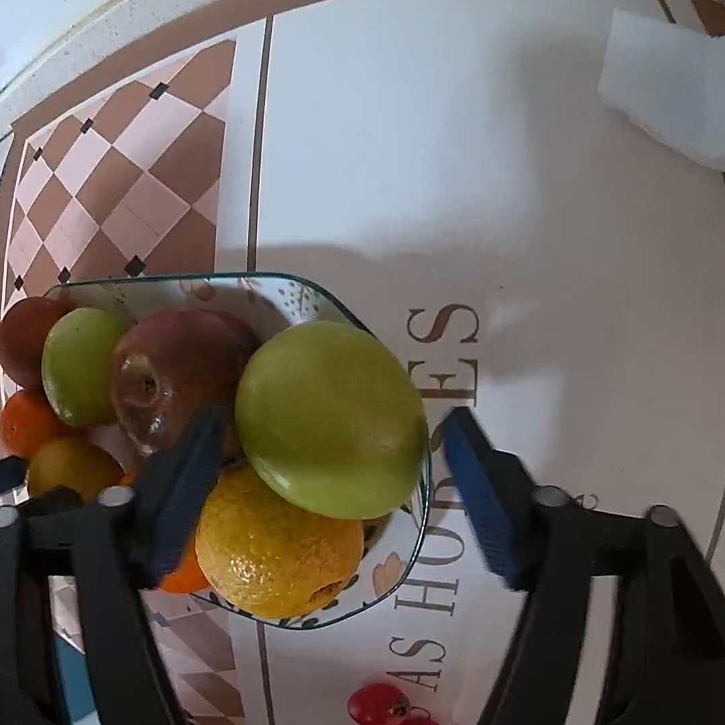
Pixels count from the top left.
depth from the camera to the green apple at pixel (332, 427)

0.101 metres

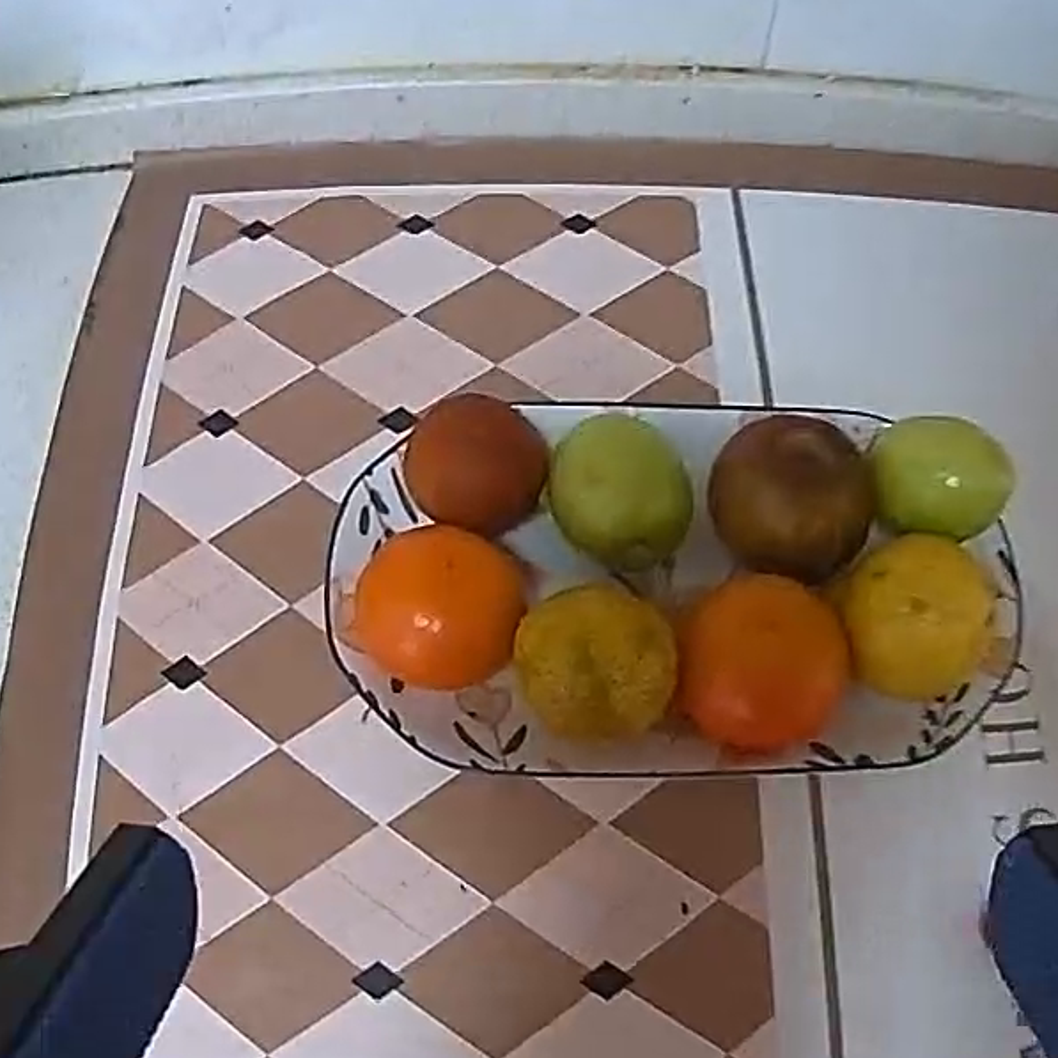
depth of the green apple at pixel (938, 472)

0.401 metres

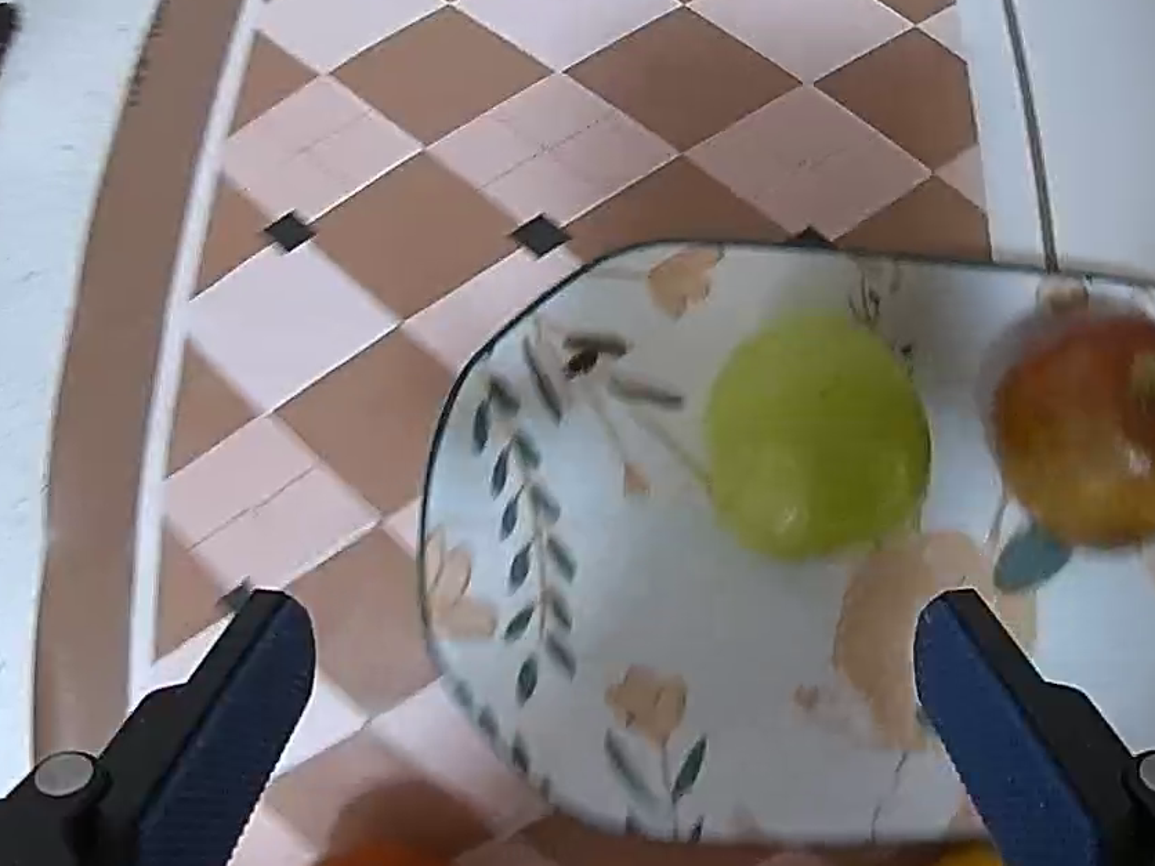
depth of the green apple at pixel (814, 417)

0.188 metres

